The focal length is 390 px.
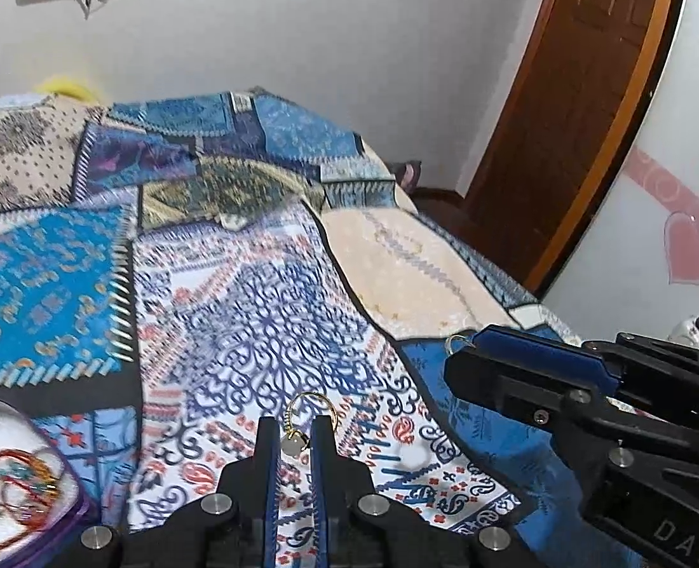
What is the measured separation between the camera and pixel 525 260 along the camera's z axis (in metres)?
1.88

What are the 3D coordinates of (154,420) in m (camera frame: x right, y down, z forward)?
(-0.102, 0.070, 0.178)

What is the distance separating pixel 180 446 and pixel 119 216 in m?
0.32

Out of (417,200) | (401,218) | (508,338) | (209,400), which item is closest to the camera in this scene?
(508,338)

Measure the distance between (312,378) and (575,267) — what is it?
1249 millimetres

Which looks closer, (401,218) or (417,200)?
(401,218)

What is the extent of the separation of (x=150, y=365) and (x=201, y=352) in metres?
0.05

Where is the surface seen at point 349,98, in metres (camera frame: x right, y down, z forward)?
(0.020, -0.831, 1.615)

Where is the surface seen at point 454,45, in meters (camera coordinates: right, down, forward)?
(0.550, -1.189, 1.633)

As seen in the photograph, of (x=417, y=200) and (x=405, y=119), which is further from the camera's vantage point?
(x=417, y=200)

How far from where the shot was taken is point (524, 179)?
6.149 feet

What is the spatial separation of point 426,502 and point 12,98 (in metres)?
0.84

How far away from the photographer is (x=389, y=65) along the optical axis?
157.6cm

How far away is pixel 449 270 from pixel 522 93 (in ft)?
6.45

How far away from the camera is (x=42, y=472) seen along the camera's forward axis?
0.12 meters

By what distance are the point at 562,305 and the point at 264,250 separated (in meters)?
1.24

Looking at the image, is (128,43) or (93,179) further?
(128,43)

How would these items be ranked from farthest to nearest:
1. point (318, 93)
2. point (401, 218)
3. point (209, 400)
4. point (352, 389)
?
1. point (318, 93)
2. point (401, 218)
3. point (352, 389)
4. point (209, 400)

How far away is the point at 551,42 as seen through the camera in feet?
5.15

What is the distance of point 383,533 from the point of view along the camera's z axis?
66 mm

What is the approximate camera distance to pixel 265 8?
117.0cm

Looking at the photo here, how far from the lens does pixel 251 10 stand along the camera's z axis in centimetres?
115.1

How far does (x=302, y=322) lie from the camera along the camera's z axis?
23.3 centimetres
